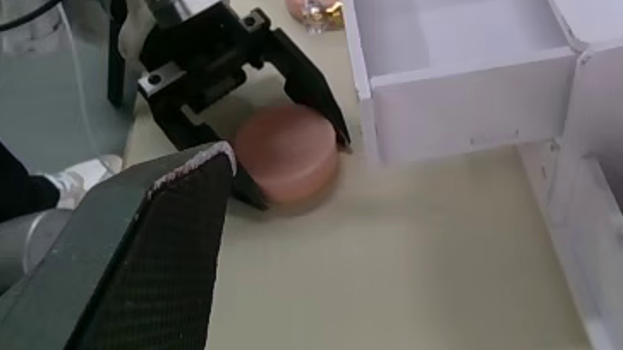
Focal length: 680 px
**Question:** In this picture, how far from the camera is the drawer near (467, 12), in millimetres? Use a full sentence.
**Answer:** From the lens, the drawer near (467, 12) is about 320 mm away.

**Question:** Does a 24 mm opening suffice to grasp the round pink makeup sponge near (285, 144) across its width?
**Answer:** Nope

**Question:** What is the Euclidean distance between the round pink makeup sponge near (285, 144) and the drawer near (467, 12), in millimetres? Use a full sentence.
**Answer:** Measured in 3D, the distance from the round pink makeup sponge near (285, 144) to the drawer near (467, 12) is 118 mm.

